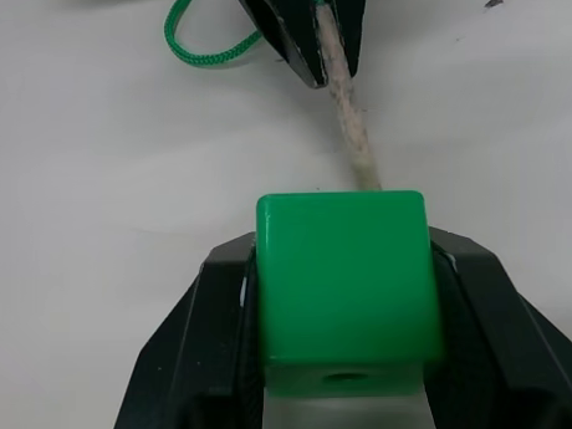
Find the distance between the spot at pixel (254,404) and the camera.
68 mm.
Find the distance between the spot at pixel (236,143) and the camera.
115 mm.
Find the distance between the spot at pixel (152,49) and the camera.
130 mm.
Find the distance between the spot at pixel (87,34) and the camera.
135 mm.
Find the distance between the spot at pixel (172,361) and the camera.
62 mm.
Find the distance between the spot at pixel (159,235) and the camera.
107 mm.
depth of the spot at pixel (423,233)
75 mm.
